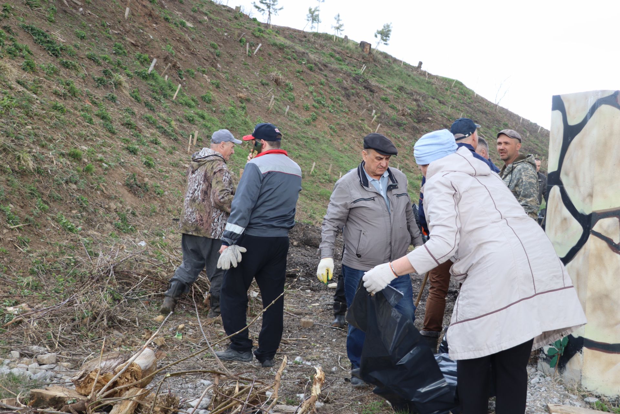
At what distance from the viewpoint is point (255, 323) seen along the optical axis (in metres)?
4.96

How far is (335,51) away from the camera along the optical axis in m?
29.6

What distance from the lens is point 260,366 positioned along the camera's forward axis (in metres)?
3.77

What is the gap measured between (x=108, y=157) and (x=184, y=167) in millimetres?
2175

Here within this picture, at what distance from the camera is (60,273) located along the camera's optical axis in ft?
17.6

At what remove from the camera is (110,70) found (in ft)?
39.8

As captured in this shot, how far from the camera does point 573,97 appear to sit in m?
3.68

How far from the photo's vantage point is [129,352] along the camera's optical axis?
323 centimetres

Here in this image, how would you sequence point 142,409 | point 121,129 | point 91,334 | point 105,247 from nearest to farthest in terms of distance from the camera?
1. point 142,409
2. point 91,334
3. point 105,247
4. point 121,129

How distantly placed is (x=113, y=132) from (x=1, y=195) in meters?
3.99

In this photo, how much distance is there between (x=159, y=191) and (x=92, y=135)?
1665 millimetres

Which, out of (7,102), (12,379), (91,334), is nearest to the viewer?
(12,379)

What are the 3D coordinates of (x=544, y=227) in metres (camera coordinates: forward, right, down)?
(4.57, 2.31, 0.20)

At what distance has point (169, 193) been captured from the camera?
30.1ft

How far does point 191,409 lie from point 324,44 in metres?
29.8

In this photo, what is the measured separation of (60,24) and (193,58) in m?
5.40

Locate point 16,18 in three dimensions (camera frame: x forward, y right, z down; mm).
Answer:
(10758, -6809, -4358)

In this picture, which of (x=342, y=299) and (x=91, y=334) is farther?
(x=342, y=299)

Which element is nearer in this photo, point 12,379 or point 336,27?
point 12,379

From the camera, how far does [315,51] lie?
90.8ft

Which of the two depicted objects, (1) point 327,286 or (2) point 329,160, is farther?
(2) point 329,160

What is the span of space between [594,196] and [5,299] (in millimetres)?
5285

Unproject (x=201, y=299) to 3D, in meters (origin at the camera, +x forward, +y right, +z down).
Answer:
(5.28, -1.23, 1.05)
